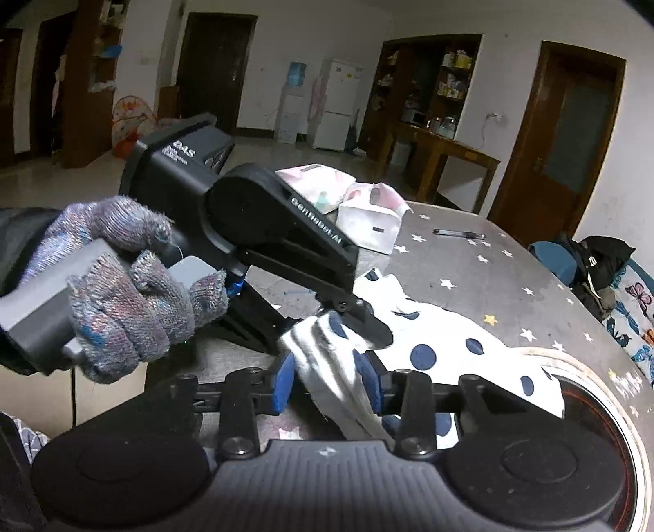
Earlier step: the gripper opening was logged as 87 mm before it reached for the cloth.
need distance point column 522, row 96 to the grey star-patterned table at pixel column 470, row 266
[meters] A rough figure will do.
2.6

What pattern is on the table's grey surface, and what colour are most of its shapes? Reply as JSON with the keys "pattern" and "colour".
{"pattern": "stars", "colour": "white"}

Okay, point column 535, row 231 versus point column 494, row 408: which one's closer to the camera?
point column 494, row 408

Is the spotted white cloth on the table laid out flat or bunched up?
The spotted white cloth is bunched up.

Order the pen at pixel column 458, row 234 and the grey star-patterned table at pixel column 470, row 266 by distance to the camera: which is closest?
grey star-patterned table

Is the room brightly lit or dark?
The room is brightly lit.

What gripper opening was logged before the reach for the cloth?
87 mm

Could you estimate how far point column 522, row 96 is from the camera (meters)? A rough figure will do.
1.8

